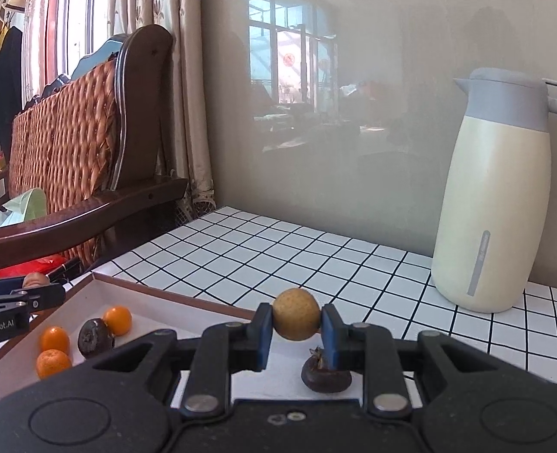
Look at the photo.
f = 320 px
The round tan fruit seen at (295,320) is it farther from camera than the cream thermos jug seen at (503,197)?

no

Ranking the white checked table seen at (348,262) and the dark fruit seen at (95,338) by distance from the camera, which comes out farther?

the white checked table

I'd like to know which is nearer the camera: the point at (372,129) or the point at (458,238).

the point at (458,238)

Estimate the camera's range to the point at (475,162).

28.4cm

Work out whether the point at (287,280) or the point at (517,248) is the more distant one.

the point at (287,280)

